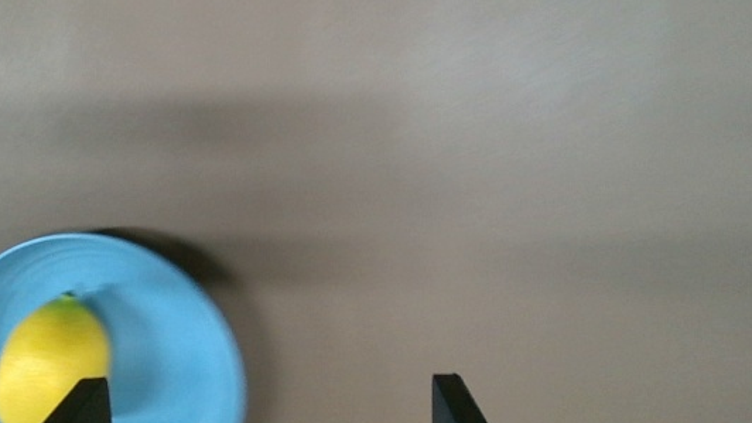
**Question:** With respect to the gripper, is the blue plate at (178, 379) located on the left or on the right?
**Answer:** Left

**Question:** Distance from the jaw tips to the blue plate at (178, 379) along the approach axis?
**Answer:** About 18.6 centimetres

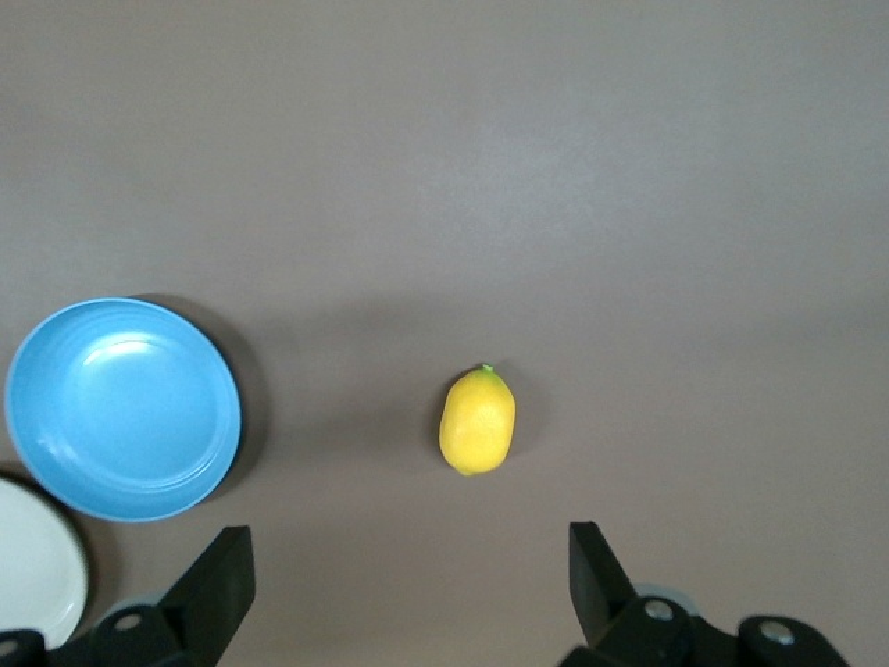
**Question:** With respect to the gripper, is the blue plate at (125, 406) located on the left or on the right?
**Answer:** Left

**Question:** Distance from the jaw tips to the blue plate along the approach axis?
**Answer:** About 30.7 centimetres

